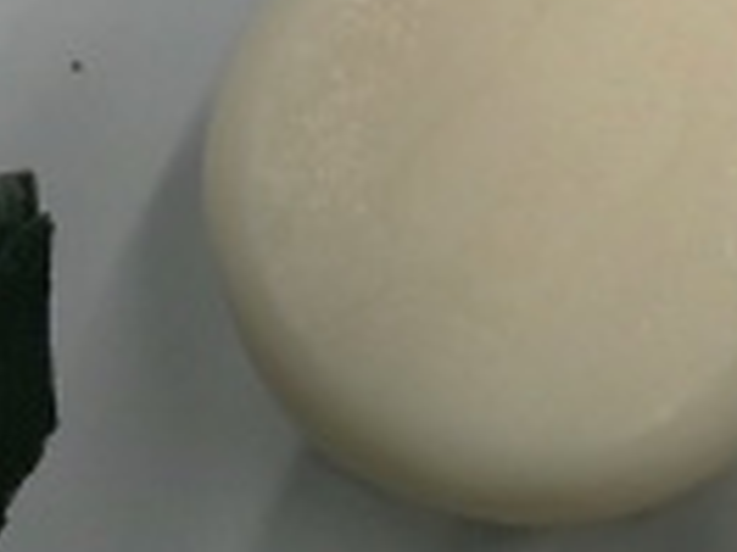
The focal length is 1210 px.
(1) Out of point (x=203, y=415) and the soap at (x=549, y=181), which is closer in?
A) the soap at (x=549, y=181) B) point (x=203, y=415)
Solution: A
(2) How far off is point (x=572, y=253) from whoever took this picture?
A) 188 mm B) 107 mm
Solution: B
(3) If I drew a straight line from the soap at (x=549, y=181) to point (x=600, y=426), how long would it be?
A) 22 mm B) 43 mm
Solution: A
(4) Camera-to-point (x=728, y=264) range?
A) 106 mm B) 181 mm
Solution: A
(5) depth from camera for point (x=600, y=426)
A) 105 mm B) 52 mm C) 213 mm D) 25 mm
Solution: A
